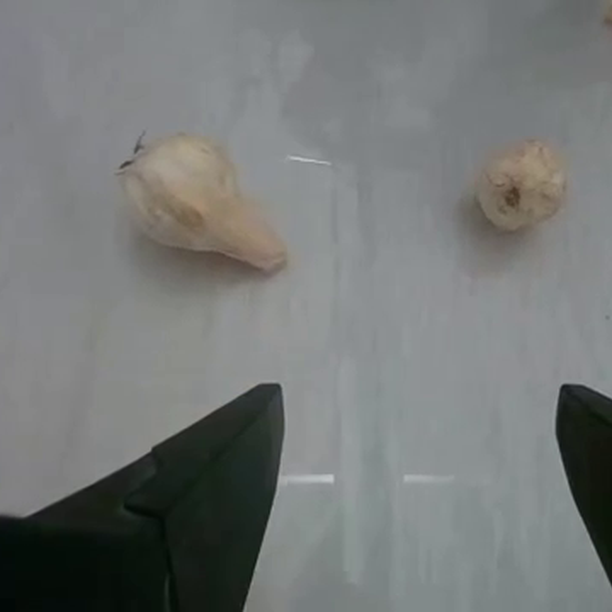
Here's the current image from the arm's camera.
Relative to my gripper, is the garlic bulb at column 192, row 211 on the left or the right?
Left
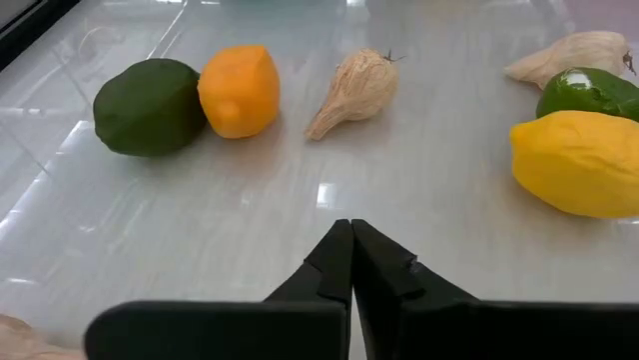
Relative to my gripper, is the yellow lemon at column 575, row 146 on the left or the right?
Right
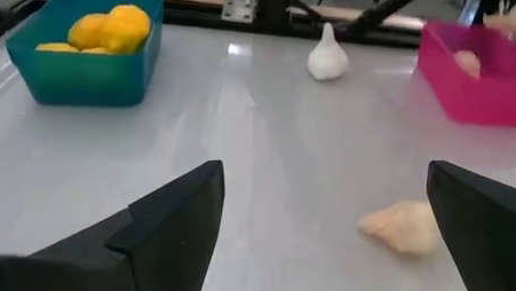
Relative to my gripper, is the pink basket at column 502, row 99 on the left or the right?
Right
